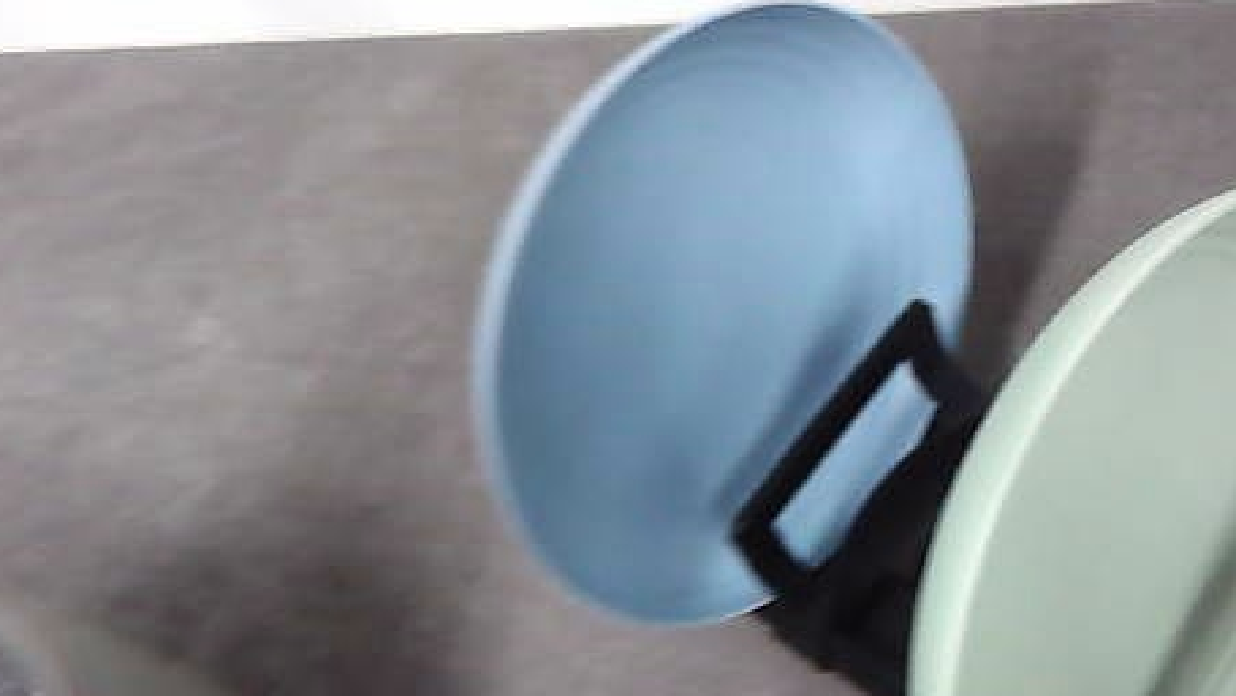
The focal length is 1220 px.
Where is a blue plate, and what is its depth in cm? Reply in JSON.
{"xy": [732, 213], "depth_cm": 40.3}
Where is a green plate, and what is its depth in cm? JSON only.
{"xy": [1191, 458], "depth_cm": 33.9}
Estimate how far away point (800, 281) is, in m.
0.431
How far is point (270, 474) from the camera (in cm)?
57.9
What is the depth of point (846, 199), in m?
0.426
